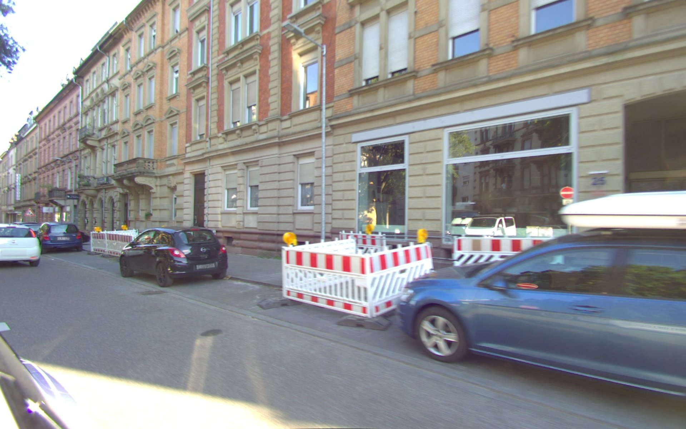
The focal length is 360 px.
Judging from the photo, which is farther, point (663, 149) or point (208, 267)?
point (663, 149)

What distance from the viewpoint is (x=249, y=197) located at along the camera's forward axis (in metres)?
15.6

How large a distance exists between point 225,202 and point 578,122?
1405 centimetres

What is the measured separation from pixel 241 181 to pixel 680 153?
14.6 m

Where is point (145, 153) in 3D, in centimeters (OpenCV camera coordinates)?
(-1227, -368, 2275)

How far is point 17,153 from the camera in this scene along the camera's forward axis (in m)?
61.2

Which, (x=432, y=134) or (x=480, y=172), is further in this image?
(x=480, y=172)

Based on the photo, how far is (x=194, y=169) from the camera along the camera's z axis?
18584 mm

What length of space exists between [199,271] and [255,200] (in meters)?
6.72

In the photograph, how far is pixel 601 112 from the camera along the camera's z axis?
7.17 m

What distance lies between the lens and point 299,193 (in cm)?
1355

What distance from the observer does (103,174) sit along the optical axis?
29.4 meters

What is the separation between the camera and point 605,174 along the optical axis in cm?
711

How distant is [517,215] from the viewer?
42.4 feet

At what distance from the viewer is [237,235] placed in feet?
51.2

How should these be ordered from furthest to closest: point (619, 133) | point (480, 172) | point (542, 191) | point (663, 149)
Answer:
point (480, 172) > point (542, 191) > point (663, 149) > point (619, 133)

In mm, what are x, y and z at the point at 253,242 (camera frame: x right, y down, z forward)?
(-3490, 1171, 14781)

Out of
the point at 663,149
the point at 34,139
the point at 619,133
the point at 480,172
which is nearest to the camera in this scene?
the point at 619,133

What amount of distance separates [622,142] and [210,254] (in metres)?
9.45

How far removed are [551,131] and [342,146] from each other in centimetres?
614

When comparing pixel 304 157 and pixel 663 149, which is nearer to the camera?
pixel 663 149

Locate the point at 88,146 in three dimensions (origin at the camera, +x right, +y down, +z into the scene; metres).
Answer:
(-20.49, -5.37, 29.28)

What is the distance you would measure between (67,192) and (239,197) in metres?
31.5
